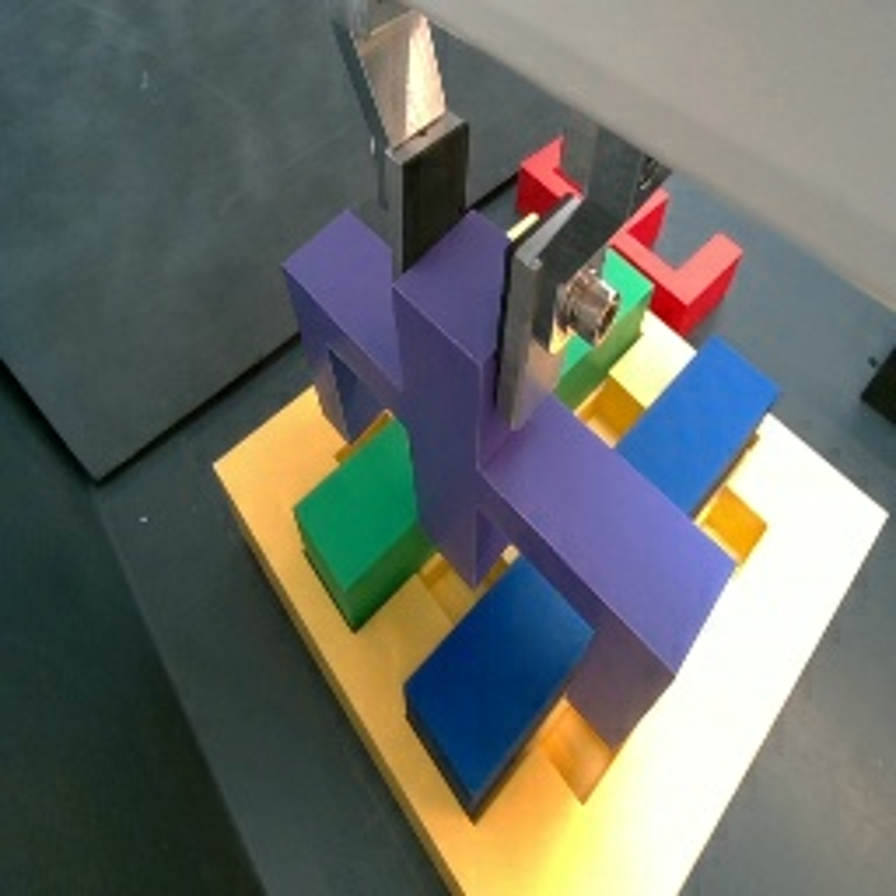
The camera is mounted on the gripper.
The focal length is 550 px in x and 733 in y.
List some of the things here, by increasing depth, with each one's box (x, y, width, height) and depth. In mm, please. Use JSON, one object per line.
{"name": "blue block", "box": [406, 560, 186, 256], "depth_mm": 187}
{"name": "yellow base board", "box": [217, 318, 669, 578], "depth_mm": 197}
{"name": "green block", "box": [294, 420, 140, 210], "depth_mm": 217}
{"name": "blue block", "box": [616, 336, 164, 178], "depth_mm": 240}
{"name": "green block", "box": [556, 248, 98, 162], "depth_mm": 271}
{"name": "red plastic block", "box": [609, 189, 133, 147], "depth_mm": 356}
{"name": "red plastic block", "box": [518, 136, 63, 81], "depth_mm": 414}

